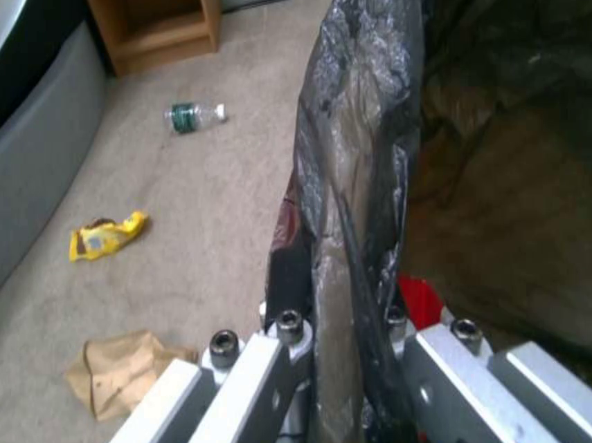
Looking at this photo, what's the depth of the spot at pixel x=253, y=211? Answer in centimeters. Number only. 78.1
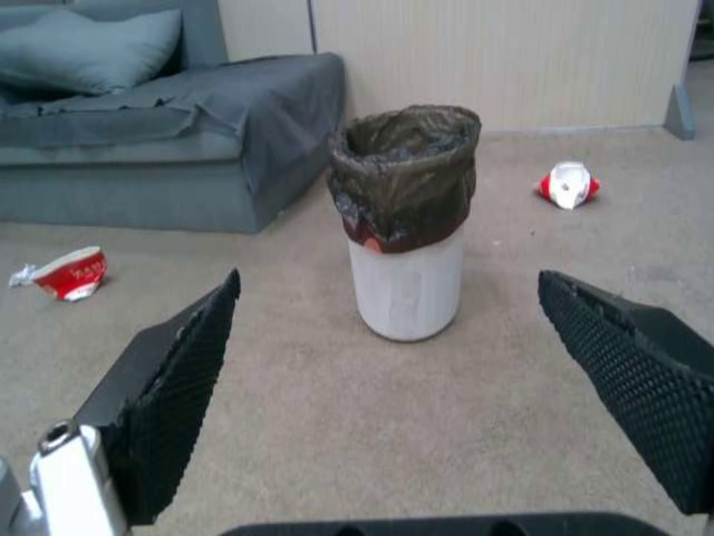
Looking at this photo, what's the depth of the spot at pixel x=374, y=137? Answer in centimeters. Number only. 74.8
